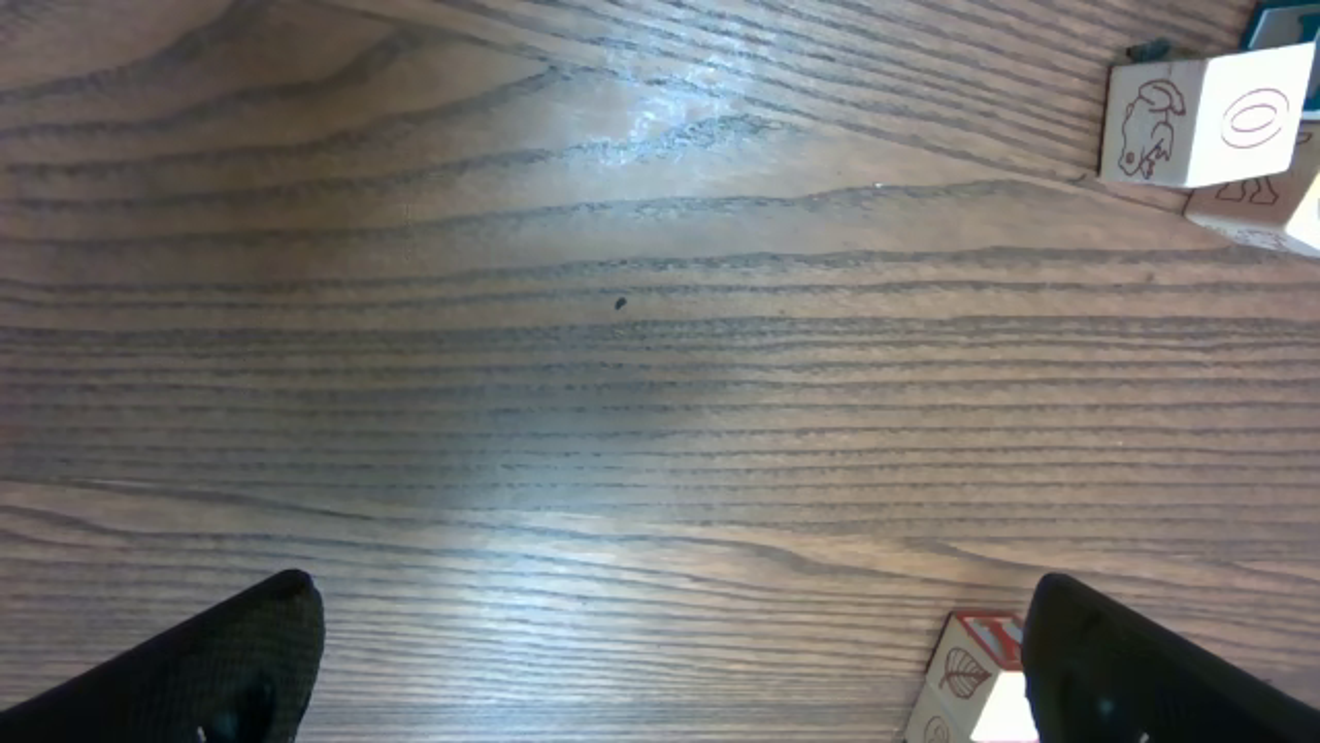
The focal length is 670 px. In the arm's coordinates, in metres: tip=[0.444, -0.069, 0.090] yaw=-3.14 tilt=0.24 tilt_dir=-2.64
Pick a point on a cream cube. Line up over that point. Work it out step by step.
Cream cube: pixel (1203, 116)
Where the gripper would land: (584, 380)
Gap right in the image ≈ 0.148 m
Gap up in the image ≈ 0.070 m
Image right, in the arm's axes = (cos(yaw), sin(yaw)) = (cos(-3.14), sin(-3.14)) = (-1.000, -0.002)
Image up, in the arm's axes = (-sin(yaw), cos(yaw)) = (0.002, -1.000)
Move = gap right × image right + gap up × image up = 0.148 × (-1.000, -0.002) + 0.070 × (0.002, -1.000) = (-0.148, -0.070) m
New position = tip + move = (0.444, -0.069) + (-0.148, -0.070) = (0.296, -0.139) m
Length of the move = √((-0.148)² + (-0.070)²) = 0.164 m
Lined up already (within 0.02 m)? 0.164 ≥ 0.02, so no
